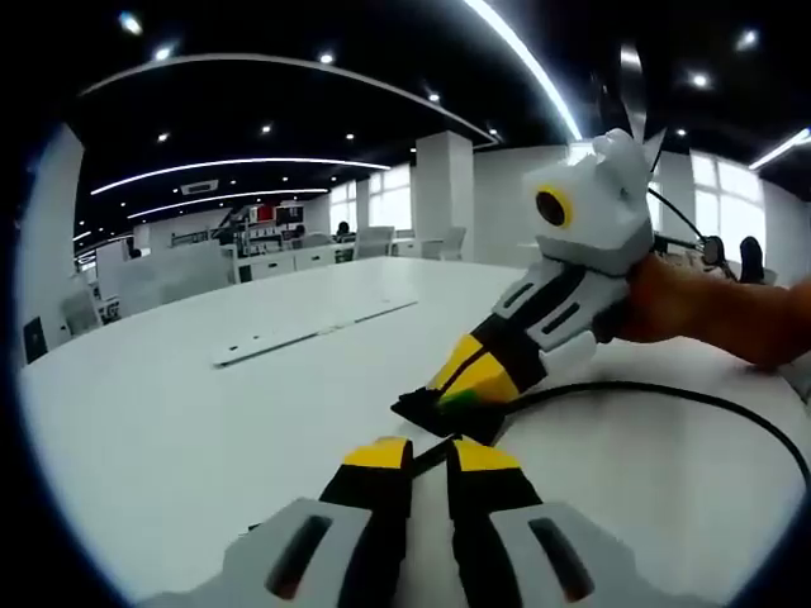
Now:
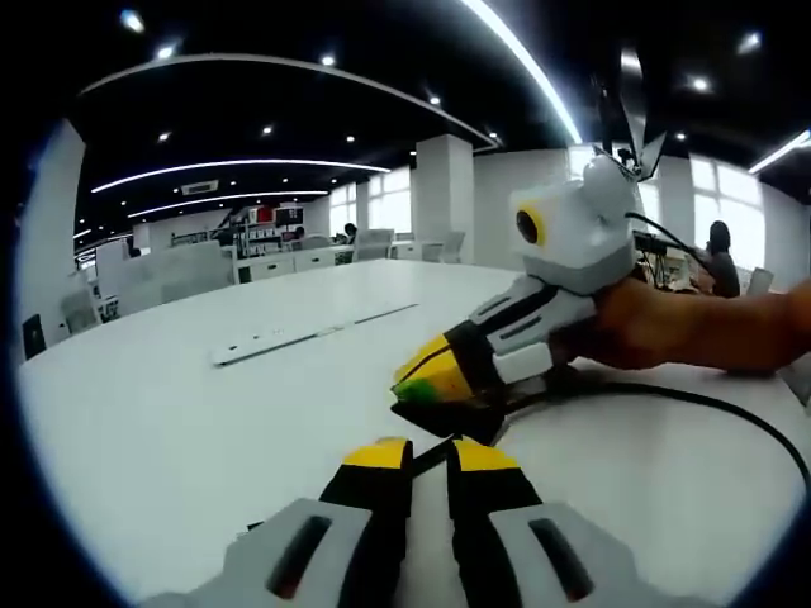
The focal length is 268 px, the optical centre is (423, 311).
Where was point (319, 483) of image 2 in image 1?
[321, 483]
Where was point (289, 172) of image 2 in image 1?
[289, 171]
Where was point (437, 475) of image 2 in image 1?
[437, 475]
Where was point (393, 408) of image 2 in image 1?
[393, 407]
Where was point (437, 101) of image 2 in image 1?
[437, 99]
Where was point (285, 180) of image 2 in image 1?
[285, 179]
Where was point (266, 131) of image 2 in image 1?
[265, 130]
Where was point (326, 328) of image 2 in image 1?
[326, 327]
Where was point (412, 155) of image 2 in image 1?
[412, 152]
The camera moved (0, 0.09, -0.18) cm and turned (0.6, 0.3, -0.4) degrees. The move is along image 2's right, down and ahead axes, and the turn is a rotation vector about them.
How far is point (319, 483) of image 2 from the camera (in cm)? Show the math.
In image 1: (321, 483)
Lens distortion: too large to triangulate
Depth: about 10.5 cm
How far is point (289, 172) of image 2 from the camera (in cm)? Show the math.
In image 1: (289, 171)
Lens distortion: too large to triangulate
Depth: about 503.3 cm
